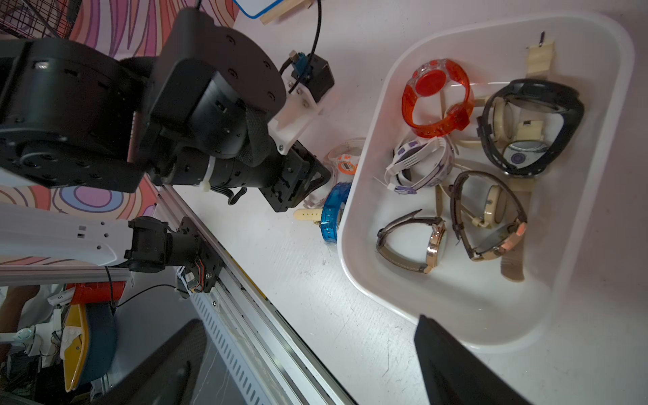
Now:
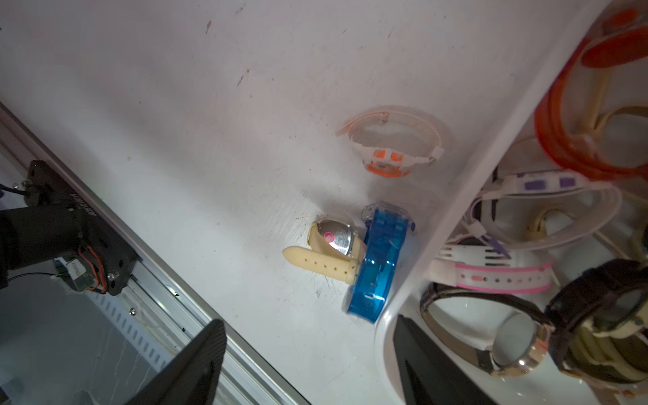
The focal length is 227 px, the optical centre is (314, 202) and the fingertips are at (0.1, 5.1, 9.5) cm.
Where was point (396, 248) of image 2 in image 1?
[343, 196]
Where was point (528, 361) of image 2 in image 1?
[431, 247]
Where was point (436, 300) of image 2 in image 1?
[385, 238]
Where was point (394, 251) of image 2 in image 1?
[342, 197]
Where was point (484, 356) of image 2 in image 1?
[423, 265]
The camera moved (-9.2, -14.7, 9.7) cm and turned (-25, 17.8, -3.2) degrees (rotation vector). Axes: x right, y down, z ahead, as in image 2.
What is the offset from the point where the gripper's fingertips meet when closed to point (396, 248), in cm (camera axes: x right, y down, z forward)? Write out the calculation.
Match in image 1: (343, 196)
Lens distortion: small
Corrected for the turn = (343, 196) rotated by (25, -17.8, 3.2) degrees = (273, 87)
Shift in y = 87 - 248 = -161 px
Pixels from centre = 87 - 202 = -115 px
Depth = (focal length * move down - pixels from centre * move ahead) / shift = (227 * (-14.7) - (-115) * 9.7) / (-161) = (-3336.9 - (-1115.5)) / (-161) = -2221.4 / (-161) = 13.8 cm
Right of the camera ~ 5.0 cm
Down from the camera ~ 2.6 cm
Offset = (right, down, depth) - fingertips = (5.0, 2.6, 13.8) - (0.1, 5.1, 9.5) = (4.9, -2.5, 4.3) cm
Between the fingers? no
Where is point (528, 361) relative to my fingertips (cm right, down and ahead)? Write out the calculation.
Match in image 1: (431, 247)
Lens distortion: small
Corrected for the turn = (431, 247) rotated by (25, -17.8, 3.2) degrees = (352, 150)
Shift in y = 150 - 361 = -211 px
Pixels from centre = 150 - 202 = -52 px
Depth = (focal length * move down - pixels from centre * move ahead) / shift = (227 * (-14.7) - (-52) * 9.7) / (-211) = (-3336.9 - (-504.4)) / (-211) = -2832.5 / (-211) = 13.4 cm
Right of the camera ~ 12.7 cm
Down from the camera ~ 8.8 cm
Offset = (right, down, depth) - fingertips = (12.7, 8.8, 13.4) - (0.1, 5.1, 9.5) = (12.6, 3.7, 3.9) cm
Between the fingers? no
